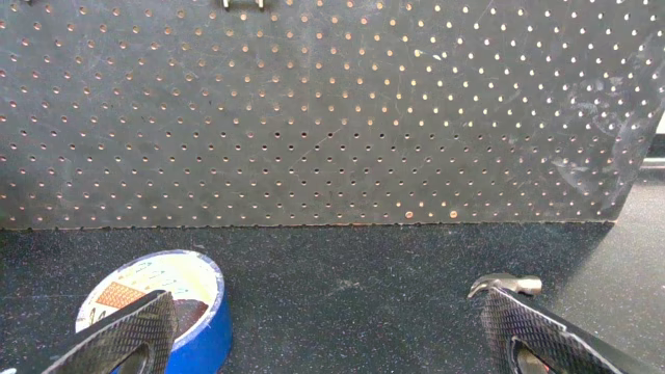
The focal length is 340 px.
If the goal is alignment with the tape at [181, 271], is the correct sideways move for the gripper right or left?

left

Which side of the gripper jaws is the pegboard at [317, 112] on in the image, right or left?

left

